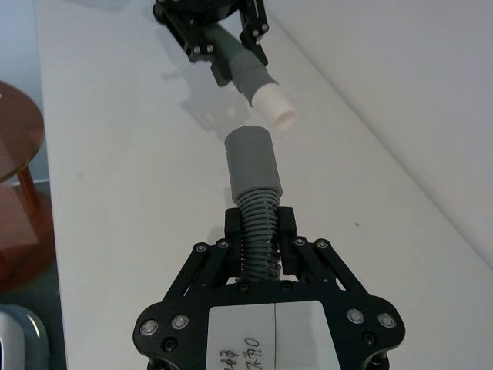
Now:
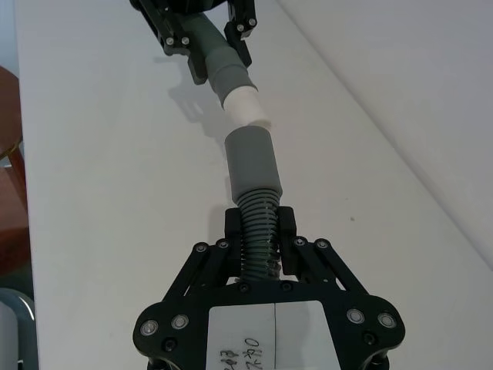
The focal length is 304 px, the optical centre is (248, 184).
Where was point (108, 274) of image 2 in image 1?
[128, 277]
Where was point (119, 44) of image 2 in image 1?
[129, 63]
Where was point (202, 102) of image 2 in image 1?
[209, 115]
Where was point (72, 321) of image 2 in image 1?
[96, 321]
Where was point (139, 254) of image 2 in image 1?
[156, 258]
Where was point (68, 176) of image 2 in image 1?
[86, 187]
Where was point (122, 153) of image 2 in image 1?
[137, 164]
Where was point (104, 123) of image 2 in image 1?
[118, 137]
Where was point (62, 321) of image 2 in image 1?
[86, 321]
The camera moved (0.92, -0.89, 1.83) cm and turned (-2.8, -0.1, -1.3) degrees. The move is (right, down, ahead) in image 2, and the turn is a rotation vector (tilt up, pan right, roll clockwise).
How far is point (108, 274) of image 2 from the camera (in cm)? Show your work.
Match in image 1: (128, 277)
Lens distortion: small
Corrected for the turn = (128, 277) rotated by (2.8, 0.1, 1.3) degrees = (128, 258)
Disparity in x = 128 − 108 = 20 px
Pixels from centre = 128 − 248 = -120 px
Depth = (focal length × move right − pixels from centre × move ahead) / disparity = (304 × 0.92 − (-120) × 1.83) / 20 = (279.68 − (-219.6)) / 20 = 499.28 / 20 = 25.0 cm
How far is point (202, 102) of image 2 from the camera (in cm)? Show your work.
Match in image 1: (209, 115)
Lens distortion: small
Corrected for the turn = (209, 115) rotated by (2.8, 0.1, 1.3) degrees = (211, 98)
Disparity in x = 211 − 202 = 9 px, too small to triangulate
Depth ≈ 38.8 cm
